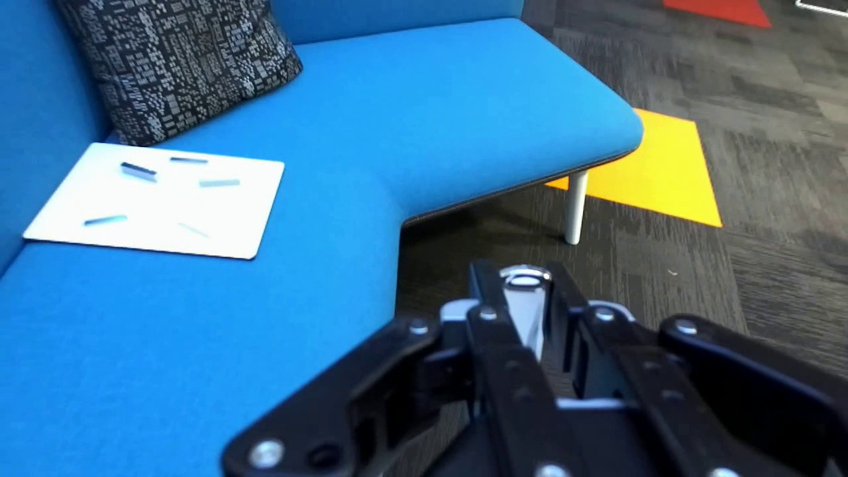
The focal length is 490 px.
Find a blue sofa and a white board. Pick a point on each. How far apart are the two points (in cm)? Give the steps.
Blue sofa: at (318, 299), depth ≈ 63.9 cm
White board: at (173, 199), depth ≈ 69.3 cm
Offset across the image ≈ 25.7 cm
Depth offset = 69.3 − 63.9 = 5.4 cm
Straight-line distance = √(offset across the image² + depth offset²) = √(25.7² + 5.4²) = 26.3 cm
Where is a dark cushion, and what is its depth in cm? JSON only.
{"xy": [179, 60], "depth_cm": 75.5}
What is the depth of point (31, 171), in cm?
63.3
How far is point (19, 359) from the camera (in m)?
0.537
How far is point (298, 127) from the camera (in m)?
0.839
